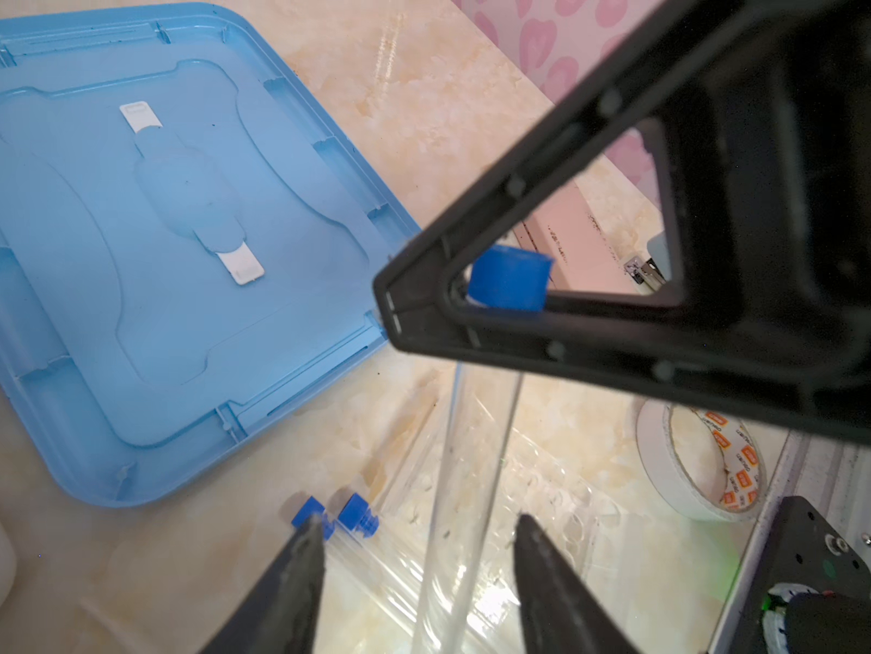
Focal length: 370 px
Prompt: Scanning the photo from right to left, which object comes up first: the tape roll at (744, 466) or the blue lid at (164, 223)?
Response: the tape roll

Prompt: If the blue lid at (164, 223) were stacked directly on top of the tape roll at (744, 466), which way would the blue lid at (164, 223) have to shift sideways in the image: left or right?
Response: right

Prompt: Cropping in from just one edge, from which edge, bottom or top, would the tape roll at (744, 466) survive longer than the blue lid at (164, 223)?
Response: top

